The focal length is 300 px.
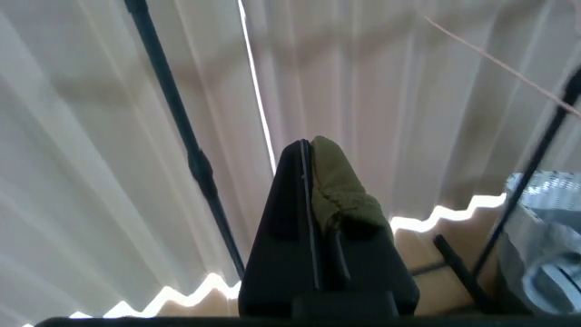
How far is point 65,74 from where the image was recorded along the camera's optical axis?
1.884ft

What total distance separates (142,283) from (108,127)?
692mm

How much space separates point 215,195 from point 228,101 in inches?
11.06

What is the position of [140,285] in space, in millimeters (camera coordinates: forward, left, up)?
(1090, 547, -463)

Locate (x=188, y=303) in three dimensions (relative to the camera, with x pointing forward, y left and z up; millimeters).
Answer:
(1157, 391, -562)

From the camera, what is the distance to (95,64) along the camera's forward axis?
23.35 inches

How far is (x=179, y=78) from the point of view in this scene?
65.6 cm

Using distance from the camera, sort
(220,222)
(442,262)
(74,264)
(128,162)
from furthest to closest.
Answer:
1. (442,262)
2. (74,264)
3. (128,162)
4. (220,222)

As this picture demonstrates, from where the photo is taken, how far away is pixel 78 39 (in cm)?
55.6

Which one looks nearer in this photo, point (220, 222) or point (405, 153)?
point (220, 222)

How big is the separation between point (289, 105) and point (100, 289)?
3.049ft

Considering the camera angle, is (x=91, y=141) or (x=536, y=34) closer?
(x=91, y=141)

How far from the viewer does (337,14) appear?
2.070ft

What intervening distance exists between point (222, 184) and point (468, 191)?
0.96 metres

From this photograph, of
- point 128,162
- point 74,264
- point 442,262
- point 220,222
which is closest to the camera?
point 220,222

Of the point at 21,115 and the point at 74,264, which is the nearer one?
the point at 21,115

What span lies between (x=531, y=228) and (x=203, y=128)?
84.8 cm

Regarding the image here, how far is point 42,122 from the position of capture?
62.9 centimetres

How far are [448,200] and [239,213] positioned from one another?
0.82 meters

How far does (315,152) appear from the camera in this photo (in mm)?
112

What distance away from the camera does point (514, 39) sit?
2.563 feet

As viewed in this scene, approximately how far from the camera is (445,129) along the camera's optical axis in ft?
3.02

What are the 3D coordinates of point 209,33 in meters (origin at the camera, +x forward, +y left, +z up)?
(0.608, 0.161, 0.259)
